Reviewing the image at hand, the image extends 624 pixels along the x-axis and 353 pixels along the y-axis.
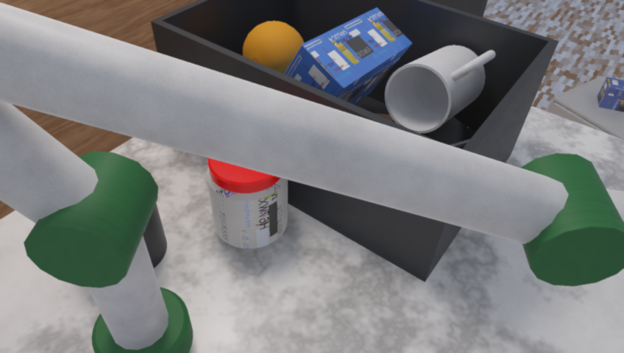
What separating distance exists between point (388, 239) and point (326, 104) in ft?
0.518

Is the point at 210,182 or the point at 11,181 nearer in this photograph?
the point at 11,181

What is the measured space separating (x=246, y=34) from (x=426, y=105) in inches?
10.55

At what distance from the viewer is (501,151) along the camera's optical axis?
1.816 ft

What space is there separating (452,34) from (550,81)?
6.941 ft

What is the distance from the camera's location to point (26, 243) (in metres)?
0.294

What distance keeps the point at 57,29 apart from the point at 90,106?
41 mm

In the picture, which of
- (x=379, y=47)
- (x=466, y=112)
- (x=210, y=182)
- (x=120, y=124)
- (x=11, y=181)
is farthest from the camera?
(x=466, y=112)

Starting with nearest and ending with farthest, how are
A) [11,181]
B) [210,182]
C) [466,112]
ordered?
[11,181]
[210,182]
[466,112]

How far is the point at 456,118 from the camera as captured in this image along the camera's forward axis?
26.40 inches

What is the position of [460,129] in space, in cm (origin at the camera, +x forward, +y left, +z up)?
(58.8, -18.1, 5.7)

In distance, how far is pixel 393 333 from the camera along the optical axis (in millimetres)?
462

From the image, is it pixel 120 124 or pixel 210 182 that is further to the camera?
pixel 210 182

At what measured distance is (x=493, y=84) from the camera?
61.1 centimetres

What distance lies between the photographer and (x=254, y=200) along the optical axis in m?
0.472

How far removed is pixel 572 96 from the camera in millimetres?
1563

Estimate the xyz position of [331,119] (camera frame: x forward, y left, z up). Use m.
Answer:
(0.272, -0.011, 0.032)

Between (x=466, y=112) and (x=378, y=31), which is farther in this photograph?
(x=466, y=112)

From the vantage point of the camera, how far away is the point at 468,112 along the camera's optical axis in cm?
65.4

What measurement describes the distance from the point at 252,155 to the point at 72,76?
0.097 meters

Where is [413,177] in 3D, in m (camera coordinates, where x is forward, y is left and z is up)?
(0.281, -0.059, -0.001)

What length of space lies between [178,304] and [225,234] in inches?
3.92

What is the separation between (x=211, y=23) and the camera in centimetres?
61.1
